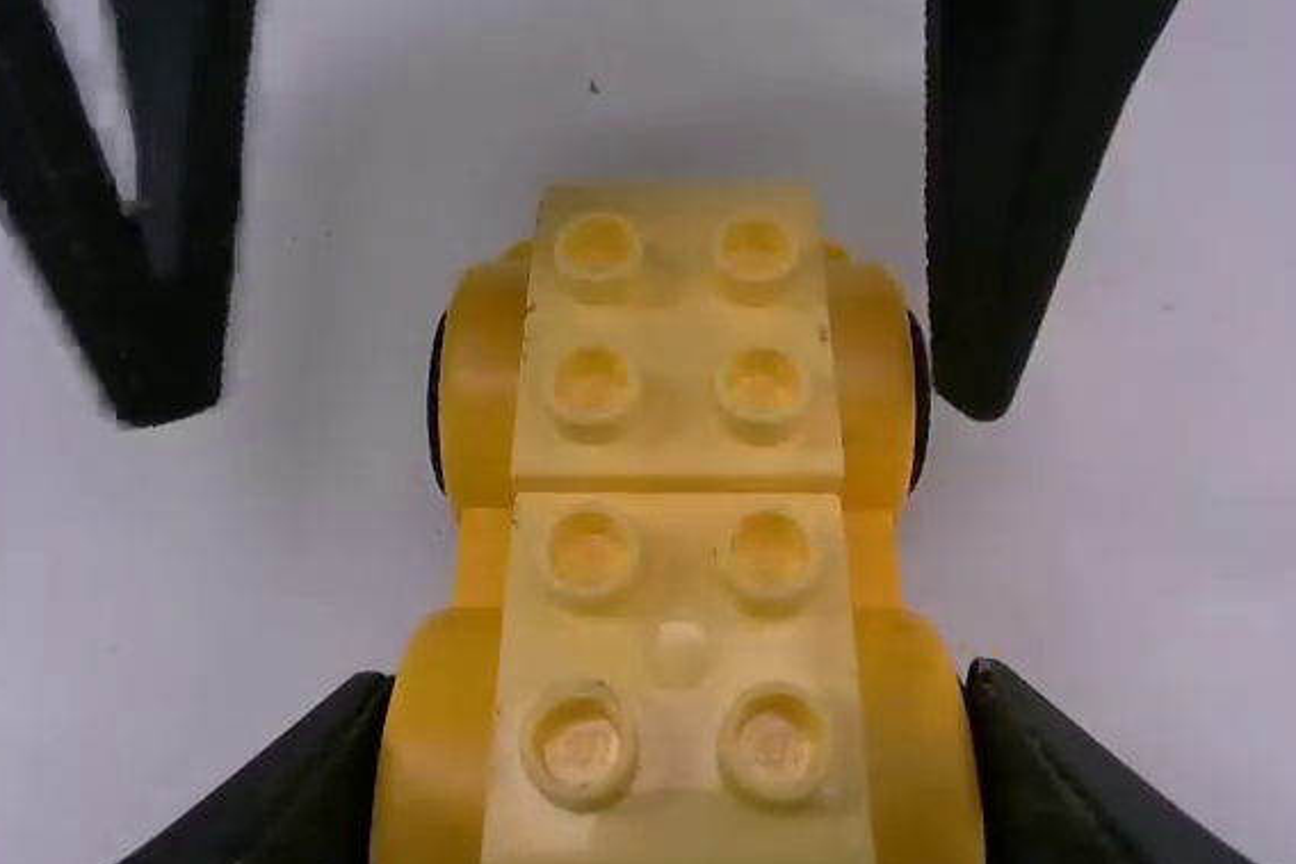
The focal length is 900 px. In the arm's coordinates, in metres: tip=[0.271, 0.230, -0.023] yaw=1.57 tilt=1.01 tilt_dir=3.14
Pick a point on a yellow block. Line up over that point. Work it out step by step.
Yellow block: at (681, 757)
Where the gripper would land: (673, 721)
Gap right in the image ~ 0.001 m
Gap up in the image ~ -0.007 m
Image right, in the arm's axes = (cos(yaw), sin(yaw)) = (cos(1.57), sin(1.57)) = (0.001, 1.000)
Image up, in the arm's axes = (-sin(yaw), cos(yaw)) = (-1.000, 0.001)
Move = gap right * image right + gap up * image up = 0.001 * (0.001, 1.000) + (-0.007) * (-1.000, 0.001) = (0.007, 0.001) m
Target = tip + move = (0.271, 0.230) + (0.007, 0.001) = (0.278, 0.231) m
Length of the move = sqrt(0.007**2 + 0.001**2) = 0.007 m
Already lined up (within 0.02 m)? 0.007 < 0.02, so yes
